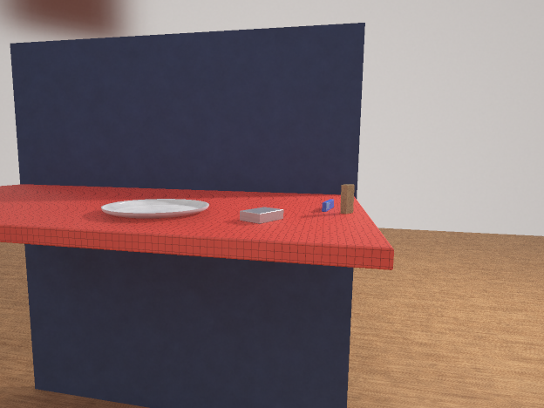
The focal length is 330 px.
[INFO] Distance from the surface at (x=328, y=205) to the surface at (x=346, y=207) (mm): 52
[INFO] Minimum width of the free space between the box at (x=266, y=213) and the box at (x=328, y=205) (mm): 131
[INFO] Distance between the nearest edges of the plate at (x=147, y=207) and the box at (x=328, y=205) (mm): 243
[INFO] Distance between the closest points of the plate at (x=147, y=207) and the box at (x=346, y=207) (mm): 277
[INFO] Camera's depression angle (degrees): 8
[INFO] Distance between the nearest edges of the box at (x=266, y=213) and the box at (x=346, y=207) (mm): 146
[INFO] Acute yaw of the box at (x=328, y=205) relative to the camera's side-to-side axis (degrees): 68
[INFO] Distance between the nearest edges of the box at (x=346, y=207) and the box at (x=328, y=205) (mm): 31
